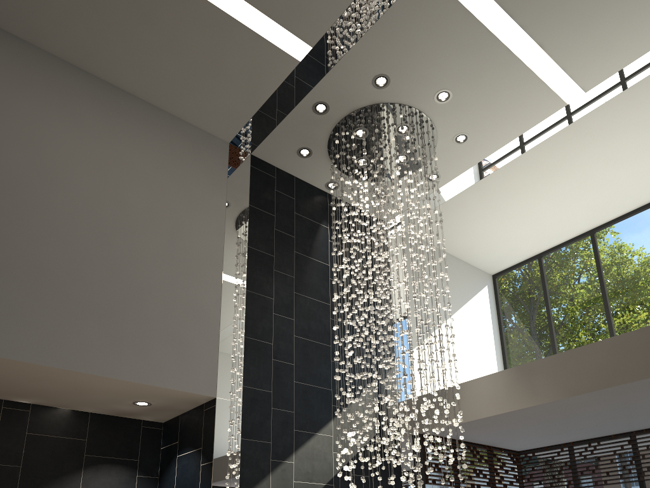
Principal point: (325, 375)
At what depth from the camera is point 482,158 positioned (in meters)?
6.80

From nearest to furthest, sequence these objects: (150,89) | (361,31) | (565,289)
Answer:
(361,31) → (150,89) → (565,289)

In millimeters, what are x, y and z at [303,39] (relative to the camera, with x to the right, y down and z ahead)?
(-202, -3200, 5209)

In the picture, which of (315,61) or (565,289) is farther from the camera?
(565,289)

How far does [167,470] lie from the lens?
6.06 m

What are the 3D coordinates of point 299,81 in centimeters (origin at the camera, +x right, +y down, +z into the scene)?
(-27, -304, 567)

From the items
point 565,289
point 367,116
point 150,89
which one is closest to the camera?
point 150,89

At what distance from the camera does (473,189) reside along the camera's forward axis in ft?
24.2

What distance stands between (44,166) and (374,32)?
330 centimetres

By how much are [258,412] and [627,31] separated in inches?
202

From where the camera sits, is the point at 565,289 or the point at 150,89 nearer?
the point at 150,89

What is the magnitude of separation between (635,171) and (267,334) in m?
5.23

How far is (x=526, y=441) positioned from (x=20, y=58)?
744cm

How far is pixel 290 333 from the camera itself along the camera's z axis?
632 cm

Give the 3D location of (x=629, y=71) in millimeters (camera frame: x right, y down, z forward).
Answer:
(3121, -3115, 5612)

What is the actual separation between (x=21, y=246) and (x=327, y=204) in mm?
3910

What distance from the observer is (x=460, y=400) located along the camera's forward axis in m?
6.76

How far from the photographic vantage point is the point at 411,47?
17.4 feet

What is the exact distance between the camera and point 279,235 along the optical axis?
21.7 feet

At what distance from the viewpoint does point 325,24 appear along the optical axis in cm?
507

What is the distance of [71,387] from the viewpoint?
5.11 meters

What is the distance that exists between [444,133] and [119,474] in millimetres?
5347
